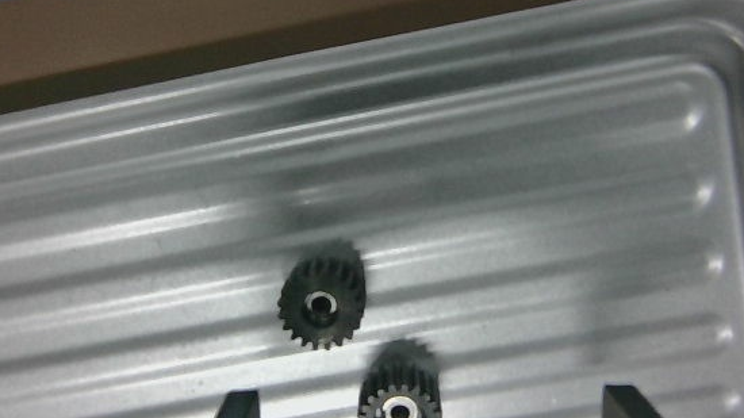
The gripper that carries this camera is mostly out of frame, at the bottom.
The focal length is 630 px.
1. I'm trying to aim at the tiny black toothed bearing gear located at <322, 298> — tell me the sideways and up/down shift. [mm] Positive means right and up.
-27, +28
